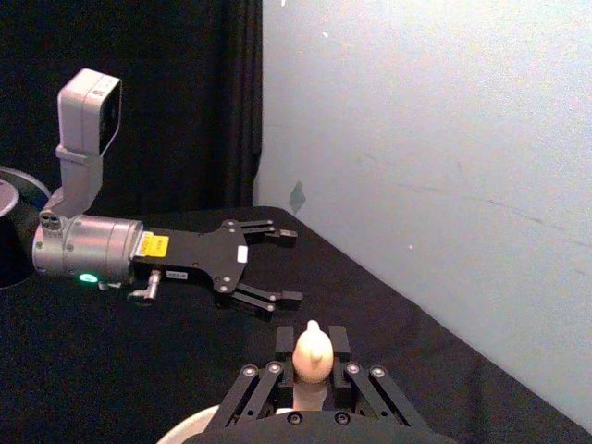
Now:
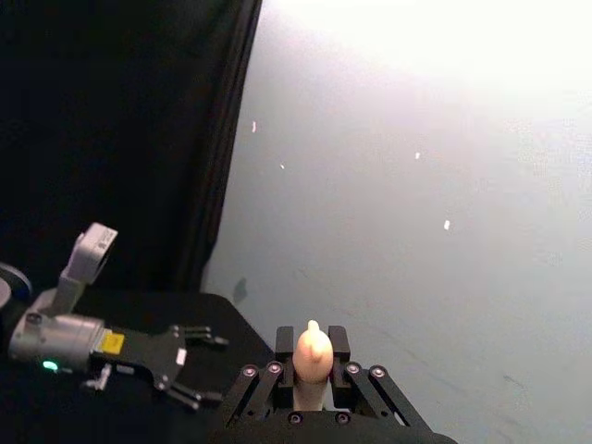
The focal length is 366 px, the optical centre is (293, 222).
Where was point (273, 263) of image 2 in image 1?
[330, 155]
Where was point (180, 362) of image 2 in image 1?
[242, 260]
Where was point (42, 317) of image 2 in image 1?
[59, 219]
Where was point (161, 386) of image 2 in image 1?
[223, 288]
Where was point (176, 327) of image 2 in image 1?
[230, 223]
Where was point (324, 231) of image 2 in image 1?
[391, 97]
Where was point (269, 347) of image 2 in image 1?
[340, 250]
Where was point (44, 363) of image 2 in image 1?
[81, 277]
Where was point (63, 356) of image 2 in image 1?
[98, 264]
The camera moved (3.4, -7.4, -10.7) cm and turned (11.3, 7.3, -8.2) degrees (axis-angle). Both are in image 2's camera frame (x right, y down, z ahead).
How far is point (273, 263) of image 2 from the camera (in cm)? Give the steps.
In image 1: (330, 155)
Lens distortion: small
Corrected for the turn = (330, 155) rotated by (-11.3, -7.3, 8.2) degrees = (287, 230)
Parallax in y = 230 - 263 = -33 px
Pixels from centre = 230 - 222 = 8 px
Depth = (focal length * move down - pixels from centre * move ahead) / parallax = (366 * (-7.4) - 8 * (-10.7)) / (-33) = (-2708.4 - (-85.6)) / (-33) = -2622.8 / (-33) = 79.5 cm
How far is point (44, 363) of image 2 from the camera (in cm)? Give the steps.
In image 1: (81, 277)
Lens distortion: small
Corrected for the turn = (81, 277) rotated by (-11.3, -7.3, 8.2) degrees = (-11, 323)
Parallax in x = -11 - 44 = -55 px
Pixels from centre = -11 - 293 = -304 px
Depth = (focal length * move right - pixels from centre * move ahead) / parallax = (366 * 3.4 - (-304) * (-10.7)) / (-55) = (1244.4 - 3252.8) / (-55) = -2008.4 / (-55) = 36.5 cm
